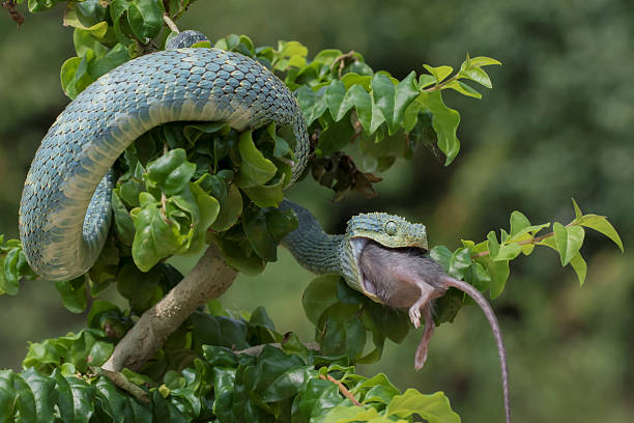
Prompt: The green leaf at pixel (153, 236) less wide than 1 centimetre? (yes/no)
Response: No

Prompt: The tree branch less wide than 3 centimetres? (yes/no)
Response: Yes

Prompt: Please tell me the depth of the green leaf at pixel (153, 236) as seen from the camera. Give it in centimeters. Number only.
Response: 46.9

